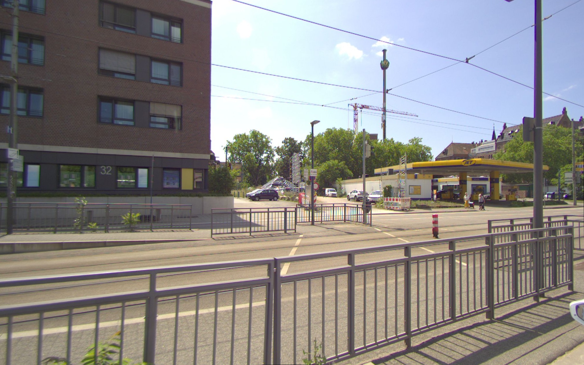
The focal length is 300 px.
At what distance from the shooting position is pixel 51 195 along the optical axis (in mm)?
16563

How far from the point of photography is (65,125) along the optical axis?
17709 millimetres

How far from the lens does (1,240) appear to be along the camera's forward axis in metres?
7.56

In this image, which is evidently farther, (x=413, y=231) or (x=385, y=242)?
(x=413, y=231)

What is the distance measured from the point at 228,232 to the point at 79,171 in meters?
13.6

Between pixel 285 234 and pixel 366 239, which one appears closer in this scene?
pixel 366 239

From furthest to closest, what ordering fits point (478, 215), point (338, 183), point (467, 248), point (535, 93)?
point (338, 183)
point (478, 215)
point (467, 248)
point (535, 93)

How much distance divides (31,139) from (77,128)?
2.28 m

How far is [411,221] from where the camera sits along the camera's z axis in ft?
47.0

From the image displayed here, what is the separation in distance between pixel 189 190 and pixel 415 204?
20991 mm

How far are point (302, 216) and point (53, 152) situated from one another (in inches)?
593

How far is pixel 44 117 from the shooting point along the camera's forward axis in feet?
56.8

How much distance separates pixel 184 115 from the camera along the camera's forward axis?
2077cm

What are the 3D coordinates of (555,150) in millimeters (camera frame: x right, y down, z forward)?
(62318, -7880, 71518)

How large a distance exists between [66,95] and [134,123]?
3.79m

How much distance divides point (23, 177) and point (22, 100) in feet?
14.0

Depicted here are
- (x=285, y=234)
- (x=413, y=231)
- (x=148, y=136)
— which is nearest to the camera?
(x=285, y=234)

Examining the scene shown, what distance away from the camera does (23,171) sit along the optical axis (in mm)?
17165

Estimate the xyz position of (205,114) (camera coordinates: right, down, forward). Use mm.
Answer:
(-6316, -4800, 21373)

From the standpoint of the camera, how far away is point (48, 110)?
685 inches

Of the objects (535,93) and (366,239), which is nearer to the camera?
(535,93)

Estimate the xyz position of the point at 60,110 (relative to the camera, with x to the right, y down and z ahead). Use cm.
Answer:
(-1378, -420, 1763)

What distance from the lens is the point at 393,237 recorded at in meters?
9.85
